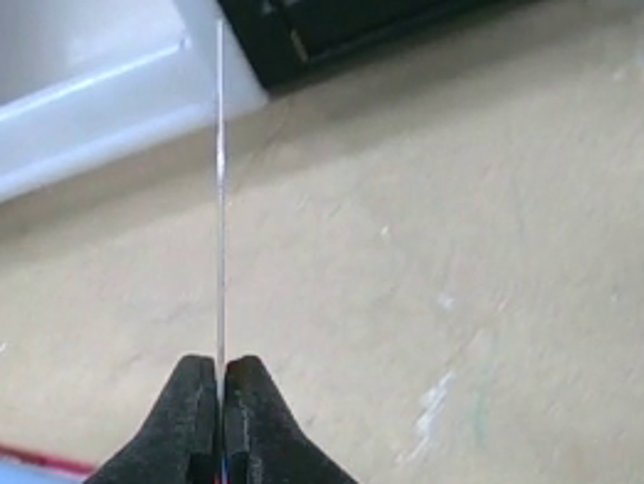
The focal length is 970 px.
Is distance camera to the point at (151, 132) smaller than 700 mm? Yes
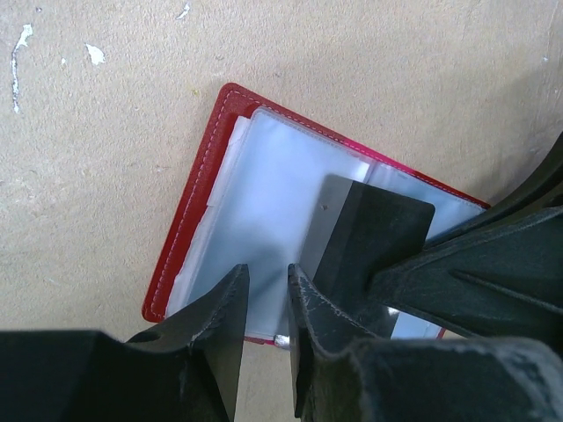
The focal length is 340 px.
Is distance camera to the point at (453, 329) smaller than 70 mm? No
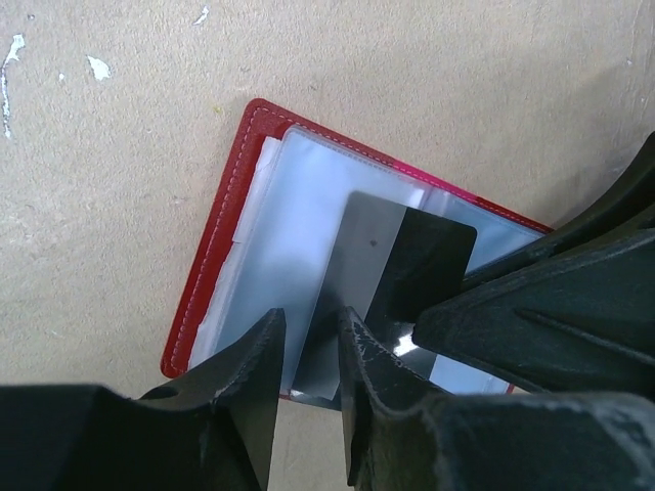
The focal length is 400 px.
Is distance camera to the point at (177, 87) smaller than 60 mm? No
